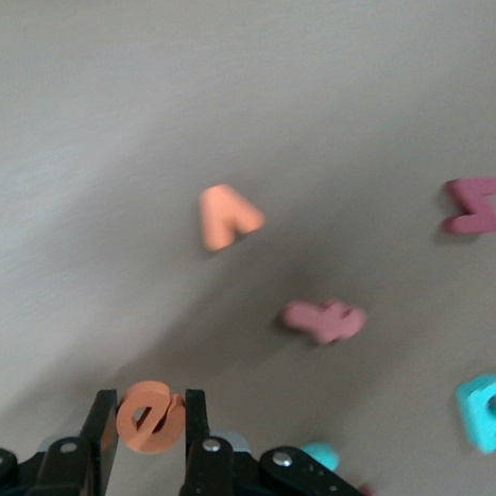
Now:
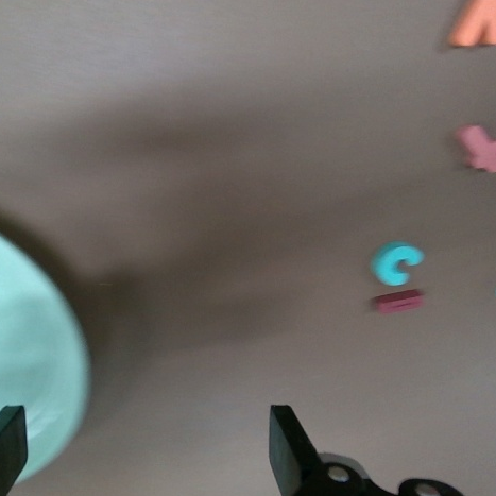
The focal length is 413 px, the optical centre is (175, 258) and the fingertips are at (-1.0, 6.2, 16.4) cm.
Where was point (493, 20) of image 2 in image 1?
[237, 215]
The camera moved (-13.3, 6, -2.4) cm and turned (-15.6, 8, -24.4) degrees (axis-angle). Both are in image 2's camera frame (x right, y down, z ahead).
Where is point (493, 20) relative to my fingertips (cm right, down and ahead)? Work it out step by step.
Match in image 1: (237, 215)
Lens distortion: small
With the camera's turn undone = (237, 215) rotated by (15.6, -8, 24.4) degrees = (219, 119)
Disparity in x = 219 - 493 = -274 px
Pixels from centre = 219 - 175 = 44 px
Depth = (focal length · move right - pixels from centre · move ahead) / disparity = (413 · (-13.3) - 44 · (-2.4)) / (-274) = (-5492.9 - (-105.6)) / (-274) = -5387.3 / (-274) = 19.7 cm
Right of the camera ≈ 15.3 cm
Down from the camera ≈ -11.5 cm
Offset = (right, down, depth) - fingertips = (15.3, -11.5, 19.7) - (-1.0, 6.2, 16.4) = (16.3, -17.7, 3.3) cm
Between the fingers? no
